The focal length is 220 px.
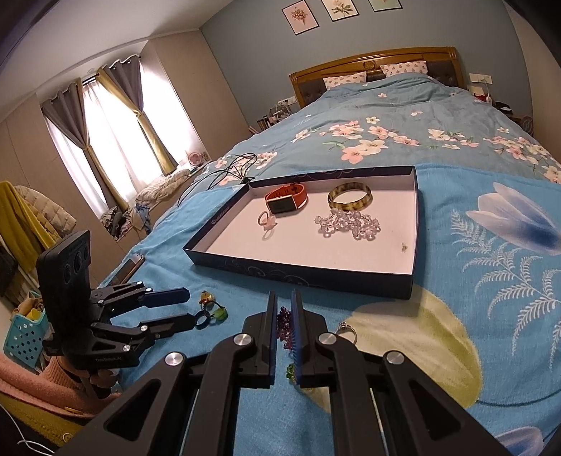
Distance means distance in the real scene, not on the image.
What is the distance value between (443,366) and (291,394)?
0.365 feet

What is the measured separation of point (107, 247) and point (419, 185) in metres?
2.195

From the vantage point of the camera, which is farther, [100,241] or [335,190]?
[100,241]

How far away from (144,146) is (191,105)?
73.6cm

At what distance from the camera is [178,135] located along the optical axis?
2400 millimetres

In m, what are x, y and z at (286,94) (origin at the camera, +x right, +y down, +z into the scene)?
(0.073, -1.612, 2.291)

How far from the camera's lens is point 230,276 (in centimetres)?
26.4

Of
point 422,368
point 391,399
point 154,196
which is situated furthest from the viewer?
point 154,196

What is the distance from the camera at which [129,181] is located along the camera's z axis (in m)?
2.036

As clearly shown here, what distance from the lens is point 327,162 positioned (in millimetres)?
564

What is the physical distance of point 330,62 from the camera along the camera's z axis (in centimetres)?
173.4

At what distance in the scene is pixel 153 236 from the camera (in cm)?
49.3

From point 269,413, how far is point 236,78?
319.0 cm

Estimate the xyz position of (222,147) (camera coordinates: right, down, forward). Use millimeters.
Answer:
(-727, -1030, 2602)

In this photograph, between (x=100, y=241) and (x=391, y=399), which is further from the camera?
(x=100, y=241)

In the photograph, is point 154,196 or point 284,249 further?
point 154,196

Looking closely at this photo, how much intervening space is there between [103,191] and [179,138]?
1160mm

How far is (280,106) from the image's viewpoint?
7.938 ft

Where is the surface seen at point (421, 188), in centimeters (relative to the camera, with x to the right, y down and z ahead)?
(19.2, -5.8, 25.3)

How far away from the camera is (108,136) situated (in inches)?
68.59

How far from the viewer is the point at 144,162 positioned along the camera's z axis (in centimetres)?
217.2

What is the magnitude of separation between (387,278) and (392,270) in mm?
40

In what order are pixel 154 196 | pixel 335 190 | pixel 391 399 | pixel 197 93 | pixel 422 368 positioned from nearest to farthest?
pixel 391 399 → pixel 422 368 → pixel 335 190 → pixel 154 196 → pixel 197 93
